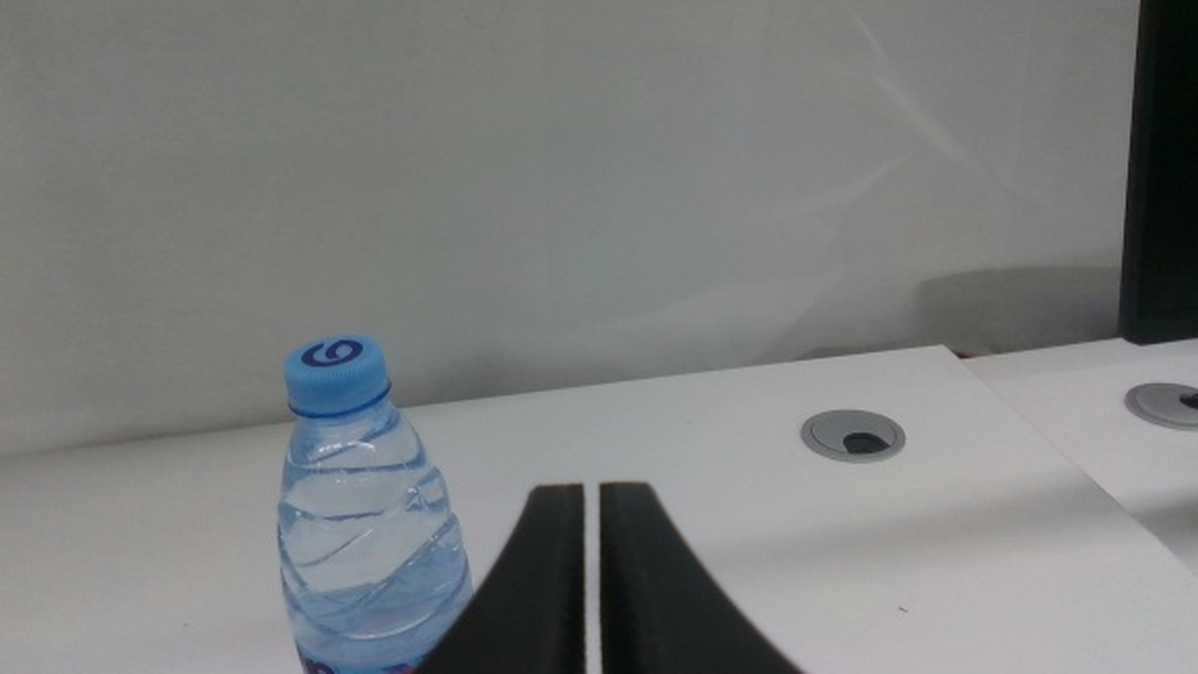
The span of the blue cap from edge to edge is 1 inch.
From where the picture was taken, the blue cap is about 11 inches away.
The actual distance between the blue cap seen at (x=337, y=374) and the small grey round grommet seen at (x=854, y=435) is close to 14 inches.
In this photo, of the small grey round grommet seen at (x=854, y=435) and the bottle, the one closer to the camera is the bottle.
